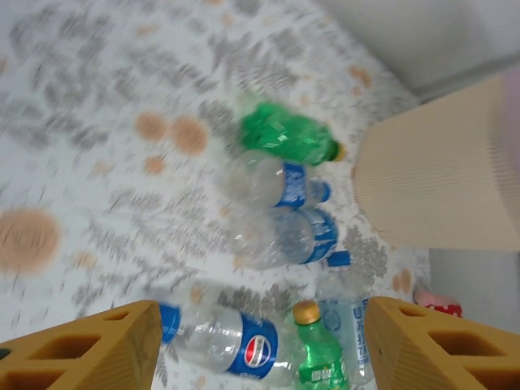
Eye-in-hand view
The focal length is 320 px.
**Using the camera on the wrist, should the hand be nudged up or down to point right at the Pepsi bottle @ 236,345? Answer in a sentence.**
Go down to aim at the Pepsi bottle @ 236,345.

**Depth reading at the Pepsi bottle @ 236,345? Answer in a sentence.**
I'd say 273 millimeters.

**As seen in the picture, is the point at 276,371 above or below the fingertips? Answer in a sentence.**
The point at 276,371 appears below the fingertips in the picture.

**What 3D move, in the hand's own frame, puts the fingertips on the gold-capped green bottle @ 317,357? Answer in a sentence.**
Measured from the fingertips in the tool frame, the gold-capped green bottle @ 317,357 lies 63 millimeters right, 239 millimeters down and 170 millimeters forward.

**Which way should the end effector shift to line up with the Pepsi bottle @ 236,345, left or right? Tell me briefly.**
Confirmed: left.

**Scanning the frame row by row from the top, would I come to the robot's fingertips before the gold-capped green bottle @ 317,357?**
Yes.

